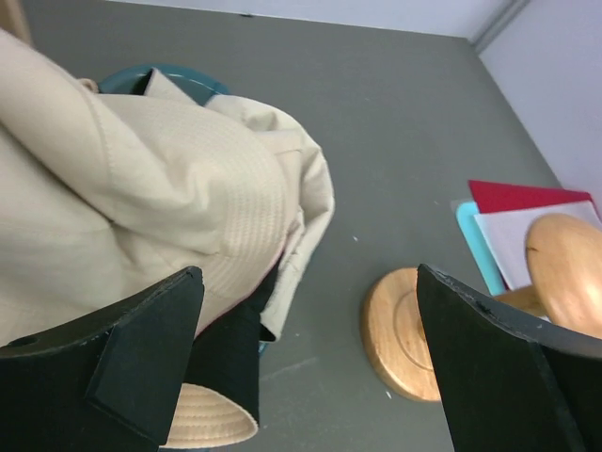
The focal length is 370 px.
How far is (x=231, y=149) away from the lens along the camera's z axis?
28.9 cm

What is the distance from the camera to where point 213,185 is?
0.883ft

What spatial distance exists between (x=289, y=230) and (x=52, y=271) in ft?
0.57

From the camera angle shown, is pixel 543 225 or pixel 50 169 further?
pixel 543 225

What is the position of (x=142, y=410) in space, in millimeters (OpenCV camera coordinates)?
(-43, 49, 97)

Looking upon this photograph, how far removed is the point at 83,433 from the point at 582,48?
0.92 metres

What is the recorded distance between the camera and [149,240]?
10.81 inches

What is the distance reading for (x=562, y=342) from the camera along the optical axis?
72 millimetres

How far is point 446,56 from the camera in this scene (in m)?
0.77

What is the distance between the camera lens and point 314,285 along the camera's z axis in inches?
16.85

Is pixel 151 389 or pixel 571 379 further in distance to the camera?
pixel 151 389

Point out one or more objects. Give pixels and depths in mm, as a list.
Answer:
- hats (161, 188): 231 mm

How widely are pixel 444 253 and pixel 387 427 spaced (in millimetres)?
249

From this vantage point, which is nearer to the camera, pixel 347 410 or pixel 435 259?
pixel 347 410

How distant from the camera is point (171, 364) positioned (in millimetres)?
116

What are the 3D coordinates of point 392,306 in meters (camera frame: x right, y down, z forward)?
(0.101, 0.093, 0.428)

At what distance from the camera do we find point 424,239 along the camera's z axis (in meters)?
0.52

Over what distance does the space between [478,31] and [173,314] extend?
963 millimetres
